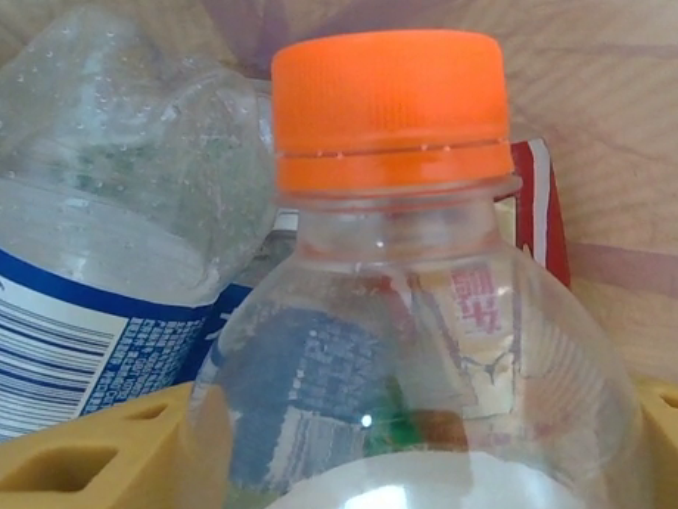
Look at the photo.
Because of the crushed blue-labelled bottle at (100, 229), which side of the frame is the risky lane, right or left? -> Left
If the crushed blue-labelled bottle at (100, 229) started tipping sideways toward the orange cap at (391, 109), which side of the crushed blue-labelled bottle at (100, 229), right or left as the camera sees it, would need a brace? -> Right
